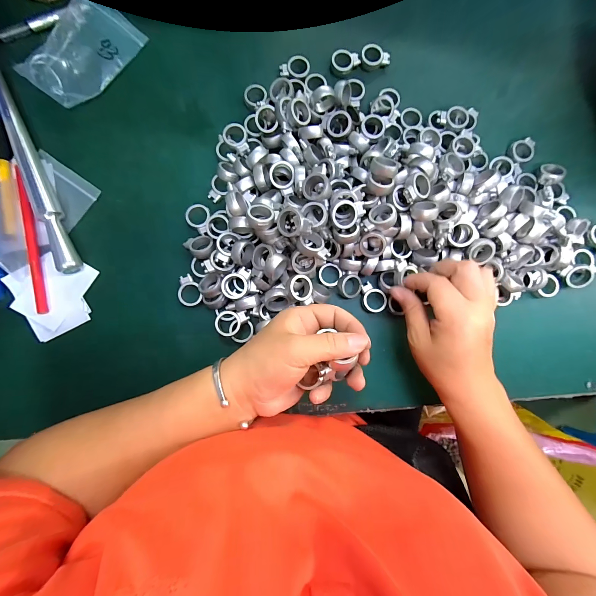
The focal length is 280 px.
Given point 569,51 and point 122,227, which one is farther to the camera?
point 569,51

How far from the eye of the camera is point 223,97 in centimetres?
32.4

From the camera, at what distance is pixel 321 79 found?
32.5 centimetres

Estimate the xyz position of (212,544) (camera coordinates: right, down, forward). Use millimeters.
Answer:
(-41, 118, 136)

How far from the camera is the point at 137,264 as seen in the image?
30.6 cm

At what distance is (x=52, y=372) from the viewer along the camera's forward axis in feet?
0.972

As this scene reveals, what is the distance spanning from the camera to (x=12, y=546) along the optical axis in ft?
0.451

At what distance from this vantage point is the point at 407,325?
0.269 meters

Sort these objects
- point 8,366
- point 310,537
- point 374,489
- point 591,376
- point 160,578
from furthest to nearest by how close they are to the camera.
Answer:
point 591,376 → point 8,366 → point 374,489 → point 310,537 → point 160,578

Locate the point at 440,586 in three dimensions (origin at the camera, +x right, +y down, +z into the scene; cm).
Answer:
(7.4, 15.0, 14.8)

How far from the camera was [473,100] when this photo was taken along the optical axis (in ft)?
1.137

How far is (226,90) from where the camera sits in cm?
32.5

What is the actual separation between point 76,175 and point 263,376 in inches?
12.04

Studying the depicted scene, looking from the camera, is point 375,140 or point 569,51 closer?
point 375,140

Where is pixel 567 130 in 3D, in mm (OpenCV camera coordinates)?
(328, -203, 346)

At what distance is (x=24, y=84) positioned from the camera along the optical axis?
30.3 cm

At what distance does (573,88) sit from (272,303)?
1.485 ft

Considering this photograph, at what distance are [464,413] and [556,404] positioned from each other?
105.5 cm

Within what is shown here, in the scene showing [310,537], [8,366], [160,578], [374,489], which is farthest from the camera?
[8,366]

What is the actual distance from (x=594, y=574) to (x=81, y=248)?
52.8 centimetres

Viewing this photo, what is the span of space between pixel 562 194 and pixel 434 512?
366 millimetres

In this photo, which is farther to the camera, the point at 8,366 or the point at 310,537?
the point at 8,366

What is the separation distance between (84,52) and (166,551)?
446 millimetres
